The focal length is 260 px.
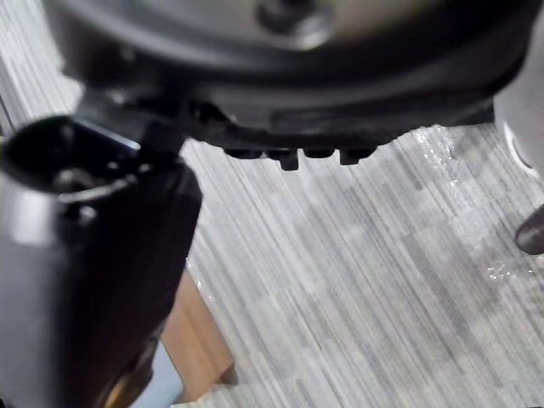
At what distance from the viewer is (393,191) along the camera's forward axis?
604 mm

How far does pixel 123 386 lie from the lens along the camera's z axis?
7.3 centimetres

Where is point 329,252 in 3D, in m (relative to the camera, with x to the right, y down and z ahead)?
(0.136, 0.115, 0.671)

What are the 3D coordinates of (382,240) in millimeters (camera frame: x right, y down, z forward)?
(255, 78, 626)

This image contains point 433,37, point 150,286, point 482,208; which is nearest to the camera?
point 433,37

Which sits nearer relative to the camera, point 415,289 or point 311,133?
point 311,133

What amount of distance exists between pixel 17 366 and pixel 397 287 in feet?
2.251

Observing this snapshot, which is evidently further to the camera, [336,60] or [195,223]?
[195,223]

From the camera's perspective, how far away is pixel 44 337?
0.175 ft

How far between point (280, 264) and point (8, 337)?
0.674 m

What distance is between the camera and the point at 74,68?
49mm

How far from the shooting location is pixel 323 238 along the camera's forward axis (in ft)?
2.209

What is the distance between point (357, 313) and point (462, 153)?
0.446m

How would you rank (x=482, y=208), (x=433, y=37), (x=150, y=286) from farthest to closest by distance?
1. (x=482, y=208)
2. (x=150, y=286)
3. (x=433, y=37)

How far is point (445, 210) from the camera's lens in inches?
22.56

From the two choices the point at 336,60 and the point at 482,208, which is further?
the point at 482,208

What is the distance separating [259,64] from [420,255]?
2.174ft

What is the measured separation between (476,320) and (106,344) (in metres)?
0.746

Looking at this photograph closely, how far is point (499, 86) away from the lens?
0.052m

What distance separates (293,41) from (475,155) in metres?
0.654

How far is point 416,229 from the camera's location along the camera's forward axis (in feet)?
1.961

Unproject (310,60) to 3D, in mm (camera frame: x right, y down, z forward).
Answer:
(6, -27, 46)

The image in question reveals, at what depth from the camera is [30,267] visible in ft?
0.161
